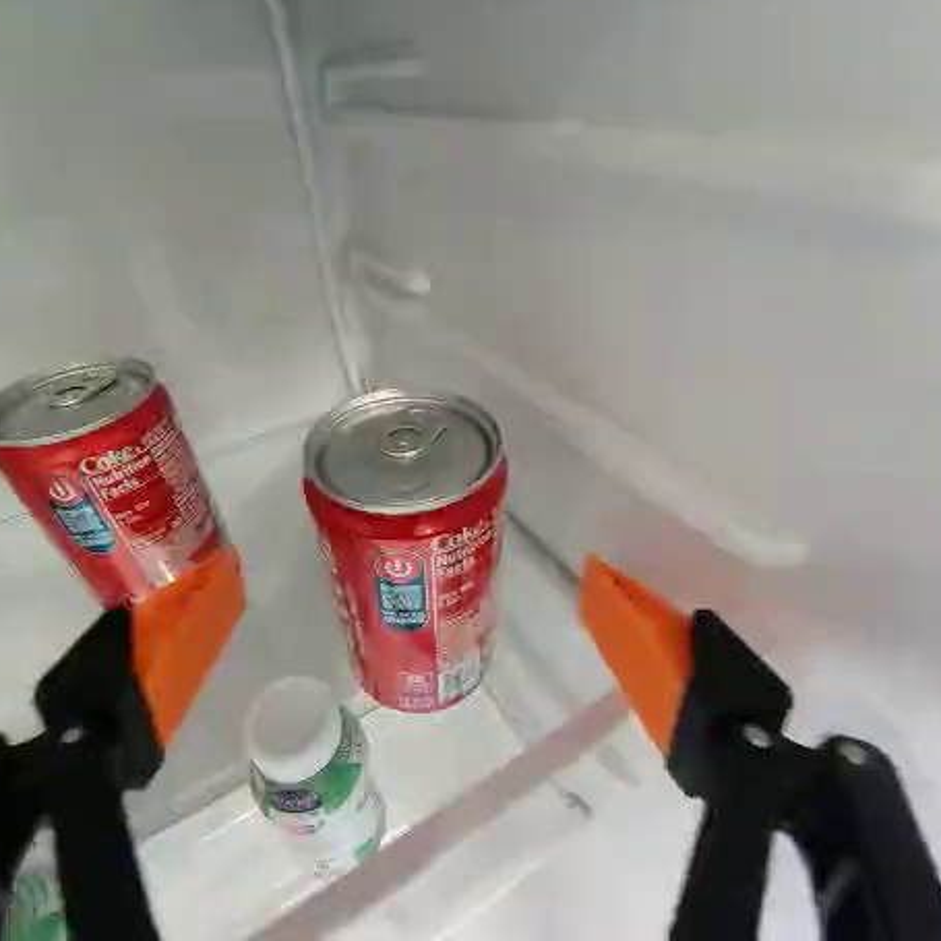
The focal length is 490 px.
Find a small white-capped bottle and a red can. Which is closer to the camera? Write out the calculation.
Small white-capped bottle: pixel (315, 780), depth ≈ 20.8 cm
Red can: pixel (408, 549), depth ≈ 12.0 cm
Compare the depths: 12.0 < 20.8
Closer to the camera: red can
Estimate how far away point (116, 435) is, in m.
0.155
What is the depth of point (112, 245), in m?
0.252
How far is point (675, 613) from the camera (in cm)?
14.5
